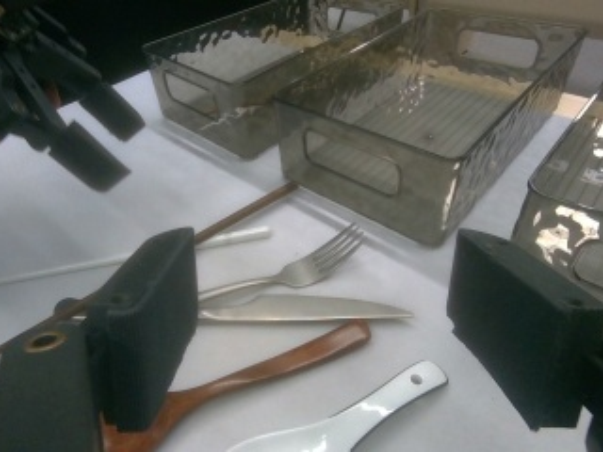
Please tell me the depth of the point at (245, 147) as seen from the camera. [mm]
379 mm
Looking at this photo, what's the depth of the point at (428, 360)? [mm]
223 mm
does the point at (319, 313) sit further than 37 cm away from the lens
nope
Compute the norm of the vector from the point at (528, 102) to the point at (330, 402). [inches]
10.3 in
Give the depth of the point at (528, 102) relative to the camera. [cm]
31.4 cm
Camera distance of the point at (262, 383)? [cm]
22.6 cm
